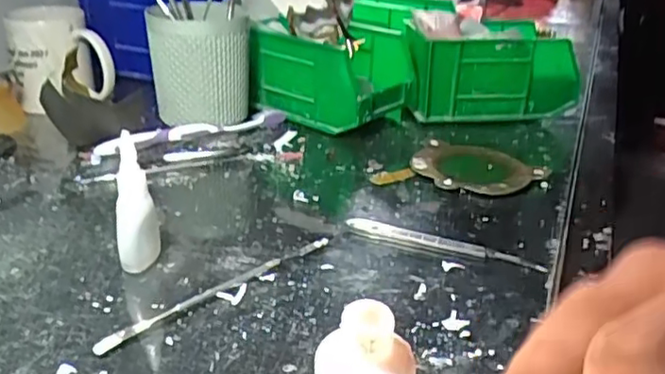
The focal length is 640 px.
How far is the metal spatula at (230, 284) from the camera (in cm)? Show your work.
Endpoints: (92, 352), (325, 238)
Physical span ≈ 15.9 cm
Span in the image = √((325 - 92)² + (352 - 238)²) = 259 px
Depth = focal length · physical span / span in the image = 640 · 15.9 / 259 = 39.3 cm
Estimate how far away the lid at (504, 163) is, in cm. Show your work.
Endpoints: (411, 156), (547, 178)
Physical span ≈ 12.0 cm
Span in the image = √((547 - 411)² + (178 - 156)²) = 138 px
Depth = focal length · physical span / span in the image = 640 · 12.0 / 138 = 55.7 cm
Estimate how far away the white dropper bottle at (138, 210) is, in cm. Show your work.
Endpoints: (128, 131), (140, 273)
Physical span ≈ 8.9 cm
Span in the image = √((140 - 128)² + (273 - 131)²) = 143 px
Depth = focal length · physical span / span in the image = 640 · 8.9 / 143 = 39.8 cm
